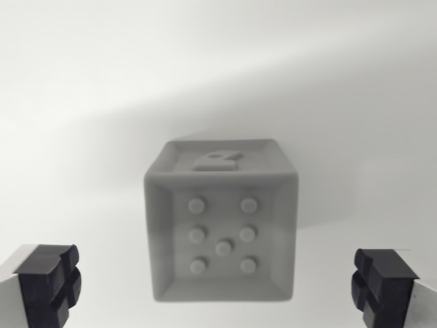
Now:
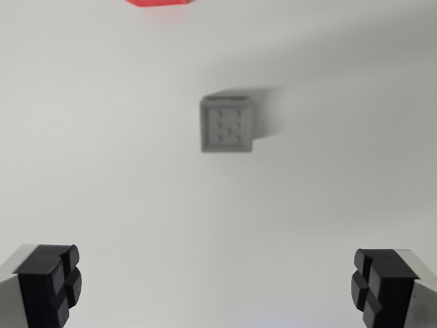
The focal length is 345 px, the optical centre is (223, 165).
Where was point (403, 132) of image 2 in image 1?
out of view
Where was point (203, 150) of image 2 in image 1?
[157, 299]
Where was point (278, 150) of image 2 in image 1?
[337, 254]
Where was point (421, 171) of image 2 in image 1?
out of view
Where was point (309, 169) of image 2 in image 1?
hidden
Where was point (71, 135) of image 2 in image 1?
out of view
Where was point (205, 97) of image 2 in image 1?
[171, 142]
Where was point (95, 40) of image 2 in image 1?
out of view
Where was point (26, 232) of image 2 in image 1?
out of view
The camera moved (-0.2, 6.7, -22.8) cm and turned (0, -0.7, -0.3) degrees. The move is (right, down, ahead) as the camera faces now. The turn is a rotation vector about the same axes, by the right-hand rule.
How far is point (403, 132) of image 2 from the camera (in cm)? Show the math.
Match in image 1: out of view, so can't triangulate
Estimated depth ≈ 41.0 cm
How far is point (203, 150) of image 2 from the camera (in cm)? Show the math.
Match in image 1: (157, 299)
Lens distortion: small
With the camera's turn undone = (157, 299) rotated by (0, 0.7, 0.3) degrees = (161, 298)
Disparity in y = 298 - 150 = 148 px
Pixels from centre = 298 - 165 = 133 px
Depth = (focal length × move down - pixels from centre × move ahead) / disparity = (345 × 6.7 - 133 × (-22.8)) / 148 = (2311.5 - (-3032.4)) / 148 = 5343.9 / 148 = 36.1 cm
